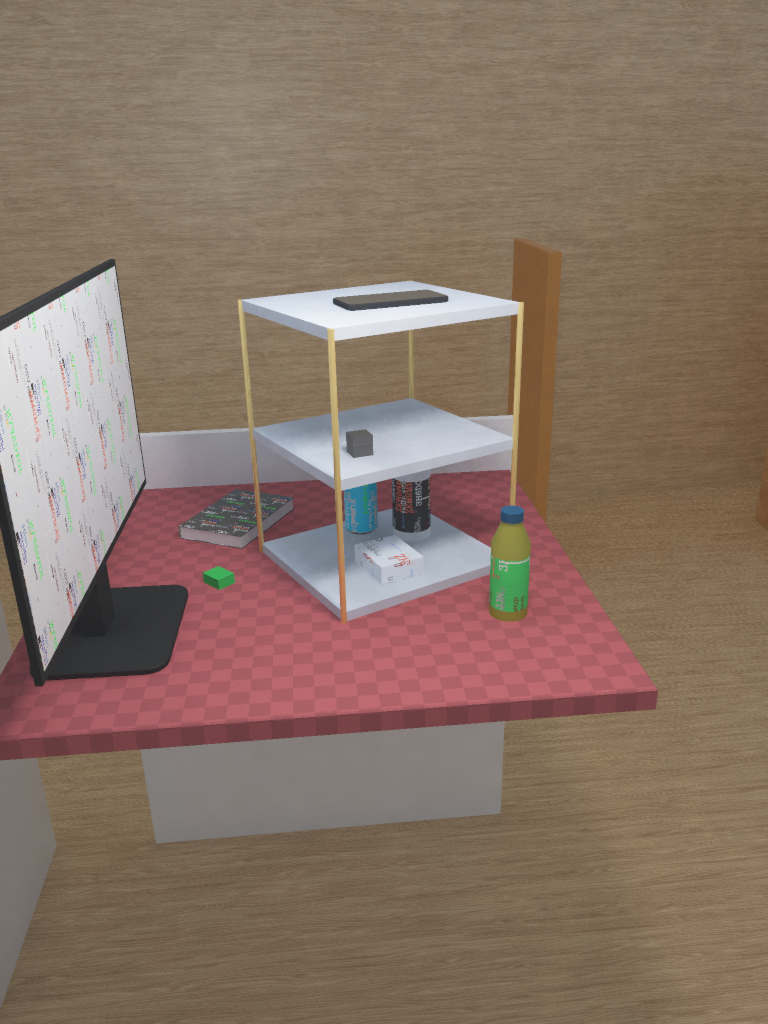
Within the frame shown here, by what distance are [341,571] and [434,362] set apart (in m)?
2.410

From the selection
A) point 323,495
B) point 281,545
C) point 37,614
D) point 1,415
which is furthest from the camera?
point 323,495

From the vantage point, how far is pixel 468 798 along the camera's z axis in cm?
198.5

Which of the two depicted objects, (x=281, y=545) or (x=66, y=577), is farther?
(x=281, y=545)

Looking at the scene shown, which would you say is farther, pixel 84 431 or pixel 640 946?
pixel 640 946

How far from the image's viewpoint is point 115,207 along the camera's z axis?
295.1 centimetres

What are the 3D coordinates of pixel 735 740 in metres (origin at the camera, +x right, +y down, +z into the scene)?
(0.930, 0.604, 2.240)

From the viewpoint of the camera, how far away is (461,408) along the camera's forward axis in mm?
3505

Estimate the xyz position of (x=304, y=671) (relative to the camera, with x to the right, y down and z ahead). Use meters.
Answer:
(-0.097, 0.195, 1.036)

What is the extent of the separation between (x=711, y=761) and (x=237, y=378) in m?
2.124

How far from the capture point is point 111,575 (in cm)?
128.4

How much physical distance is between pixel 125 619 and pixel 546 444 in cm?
199.1

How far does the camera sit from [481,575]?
1254 mm

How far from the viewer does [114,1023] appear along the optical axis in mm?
1546

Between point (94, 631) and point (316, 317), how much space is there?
495mm

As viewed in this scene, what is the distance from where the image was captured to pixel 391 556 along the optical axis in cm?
122.5

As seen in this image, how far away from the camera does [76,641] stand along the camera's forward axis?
1092mm
